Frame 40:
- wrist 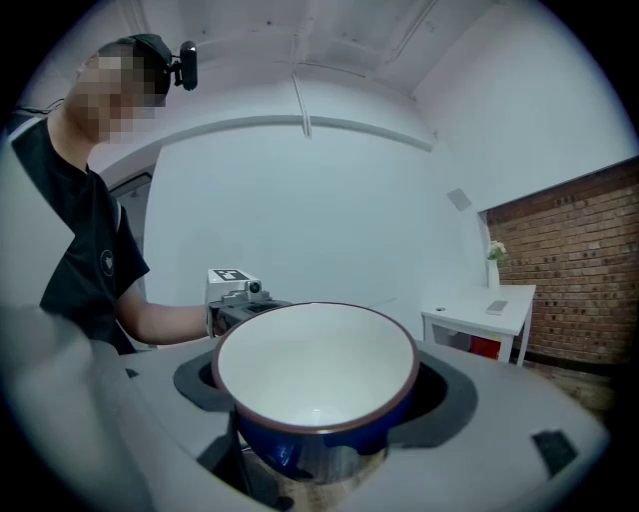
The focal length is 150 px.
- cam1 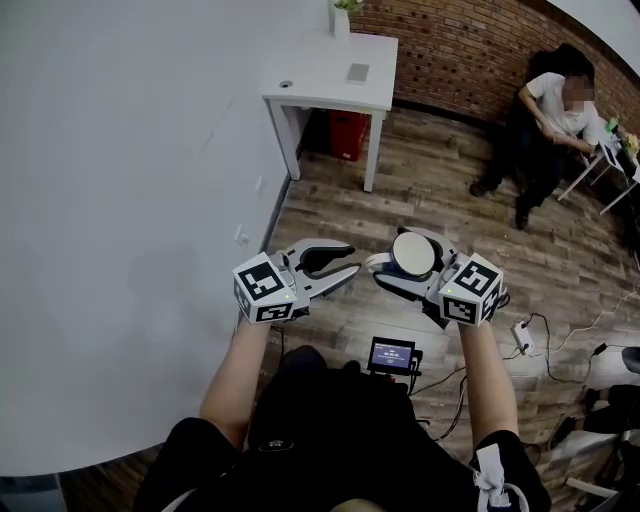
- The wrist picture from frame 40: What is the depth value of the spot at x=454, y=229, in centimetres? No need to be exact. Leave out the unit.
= 102
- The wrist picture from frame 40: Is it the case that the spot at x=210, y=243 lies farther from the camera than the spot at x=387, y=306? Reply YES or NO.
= NO
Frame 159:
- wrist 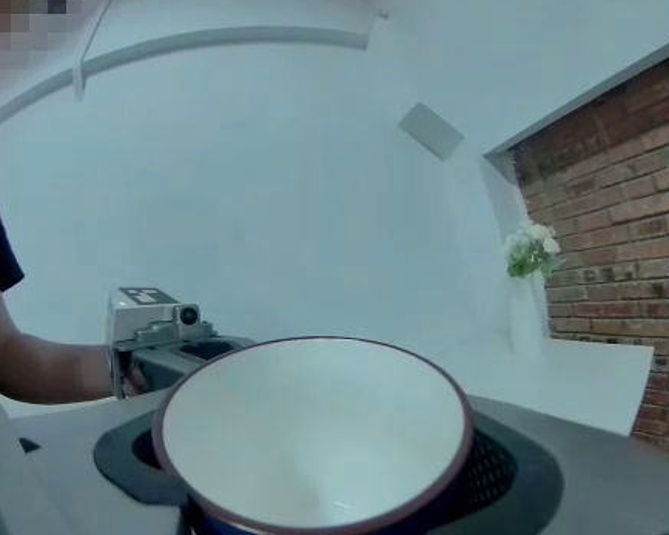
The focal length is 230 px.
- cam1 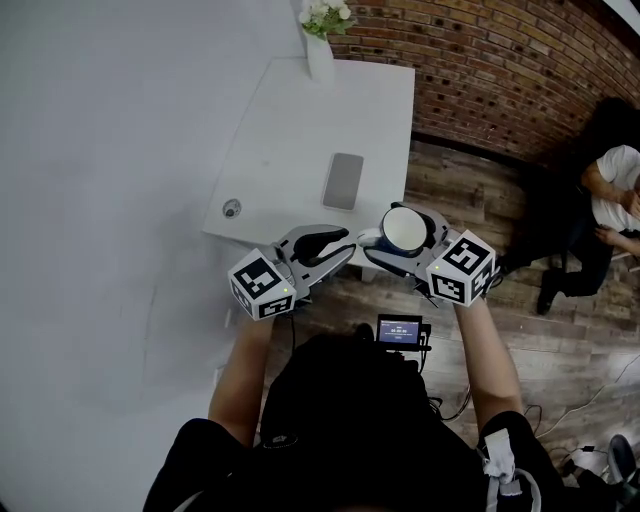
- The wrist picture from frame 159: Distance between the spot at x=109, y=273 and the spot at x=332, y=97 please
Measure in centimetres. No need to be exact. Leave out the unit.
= 91
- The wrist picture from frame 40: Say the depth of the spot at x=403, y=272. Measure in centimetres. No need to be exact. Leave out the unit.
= 84
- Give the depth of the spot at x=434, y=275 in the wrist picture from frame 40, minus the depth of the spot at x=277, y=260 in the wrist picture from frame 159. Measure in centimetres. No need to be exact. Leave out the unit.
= 29
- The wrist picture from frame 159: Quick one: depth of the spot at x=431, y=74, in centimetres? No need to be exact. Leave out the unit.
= 72
